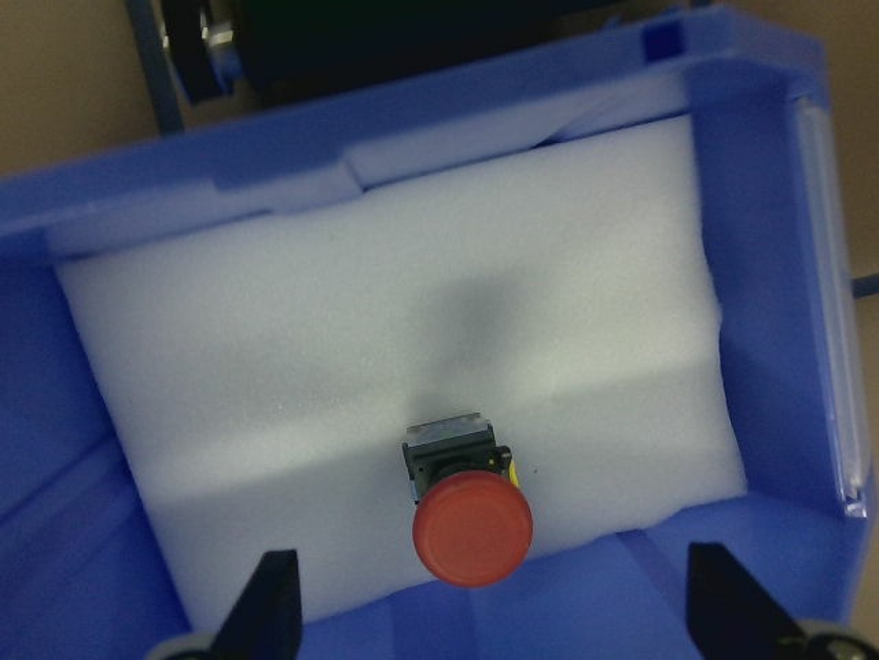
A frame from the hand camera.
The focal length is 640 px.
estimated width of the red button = 3.7 centimeters
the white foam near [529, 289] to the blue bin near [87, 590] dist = 20.1 centimeters
